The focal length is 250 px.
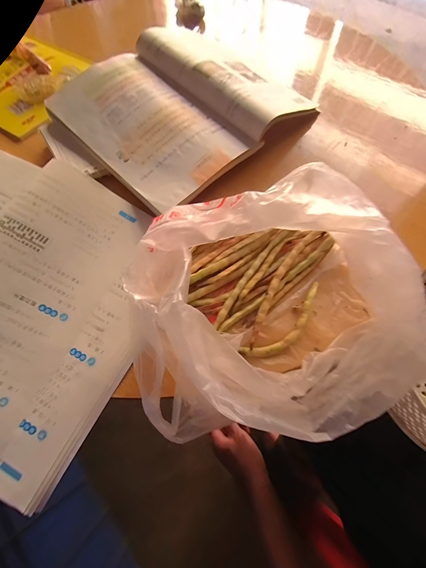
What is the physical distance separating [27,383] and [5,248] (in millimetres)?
137

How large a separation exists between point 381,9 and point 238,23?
1.846 meters

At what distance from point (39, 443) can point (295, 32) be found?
90.5cm

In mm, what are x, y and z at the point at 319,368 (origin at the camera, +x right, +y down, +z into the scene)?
(93, 74, 220)

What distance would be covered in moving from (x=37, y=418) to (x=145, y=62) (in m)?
0.495

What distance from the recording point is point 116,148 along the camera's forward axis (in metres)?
0.330

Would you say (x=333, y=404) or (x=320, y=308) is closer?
(x=333, y=404)

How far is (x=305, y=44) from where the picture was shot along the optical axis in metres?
0.604

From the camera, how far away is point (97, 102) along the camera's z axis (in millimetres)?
347

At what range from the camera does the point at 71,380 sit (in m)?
0.247

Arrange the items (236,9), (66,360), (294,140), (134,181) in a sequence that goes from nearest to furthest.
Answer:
(66,360) < (134,181) < (294,140) < (236,9)

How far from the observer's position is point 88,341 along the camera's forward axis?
0.260m

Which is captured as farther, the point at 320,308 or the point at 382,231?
the point at 320,308

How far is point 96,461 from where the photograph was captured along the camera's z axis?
2.173 feet

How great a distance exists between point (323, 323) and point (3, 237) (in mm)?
345

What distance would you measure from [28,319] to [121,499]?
2.192 feet

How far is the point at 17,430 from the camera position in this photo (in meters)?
0.229

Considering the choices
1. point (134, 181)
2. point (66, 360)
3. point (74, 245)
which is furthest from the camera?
point (134, 181)

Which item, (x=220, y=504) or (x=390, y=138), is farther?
(x=220, y=504)

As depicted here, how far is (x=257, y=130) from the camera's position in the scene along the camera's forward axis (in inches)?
12.97

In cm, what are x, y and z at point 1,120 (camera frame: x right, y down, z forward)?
(-34.1, -26.4, 40.5)

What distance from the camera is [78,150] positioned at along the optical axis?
0.345m

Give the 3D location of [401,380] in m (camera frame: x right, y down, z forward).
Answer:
(0.139, 0.071, 0.185)
